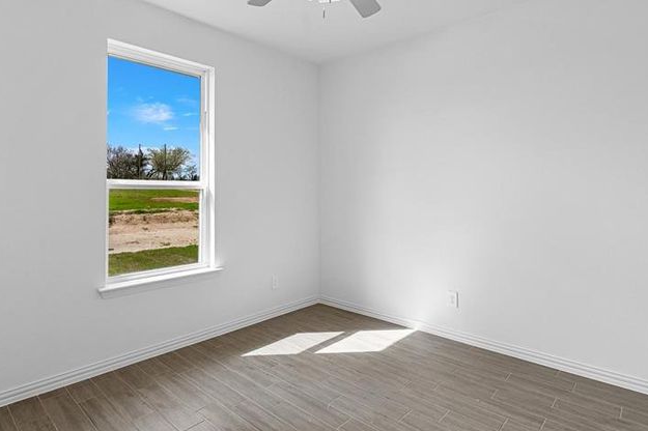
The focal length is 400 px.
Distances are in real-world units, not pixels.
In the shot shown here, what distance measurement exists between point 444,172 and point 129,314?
2645 millimetres

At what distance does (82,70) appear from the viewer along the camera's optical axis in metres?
2.46

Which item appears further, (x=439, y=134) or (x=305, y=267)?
(x=305, y=267)

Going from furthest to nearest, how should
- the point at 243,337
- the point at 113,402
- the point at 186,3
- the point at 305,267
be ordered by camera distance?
the point at 305,267 > the point at 243,337 > the point at 186,3 > the point at 113,402

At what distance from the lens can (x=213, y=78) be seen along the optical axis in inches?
127

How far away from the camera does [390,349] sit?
10.3ft

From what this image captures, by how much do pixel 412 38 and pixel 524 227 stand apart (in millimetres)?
1836

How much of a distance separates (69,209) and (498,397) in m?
2.85

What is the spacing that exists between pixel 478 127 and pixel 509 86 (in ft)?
1.18

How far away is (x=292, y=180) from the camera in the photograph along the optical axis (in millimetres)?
3981

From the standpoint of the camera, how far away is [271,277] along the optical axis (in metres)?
3.80

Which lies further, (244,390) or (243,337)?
(243,337)

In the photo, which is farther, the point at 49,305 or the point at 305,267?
the point at 305,267

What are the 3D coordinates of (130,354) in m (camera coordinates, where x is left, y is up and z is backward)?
(1.36, -0.97, -2.79)

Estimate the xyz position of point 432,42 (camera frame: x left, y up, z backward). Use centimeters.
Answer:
(-91, 146, -333)

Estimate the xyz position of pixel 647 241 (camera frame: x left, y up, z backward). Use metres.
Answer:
(-1.93, -0.15, -2.49)

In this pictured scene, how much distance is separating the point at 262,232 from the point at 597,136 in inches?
105

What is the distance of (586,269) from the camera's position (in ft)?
8.86

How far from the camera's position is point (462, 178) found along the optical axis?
3.24 m

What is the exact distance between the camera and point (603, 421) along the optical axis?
2.23 meters

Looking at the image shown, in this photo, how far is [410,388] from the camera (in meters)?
2.56

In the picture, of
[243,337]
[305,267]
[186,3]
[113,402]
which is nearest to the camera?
[113,402]

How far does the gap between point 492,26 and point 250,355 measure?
10.0 feet
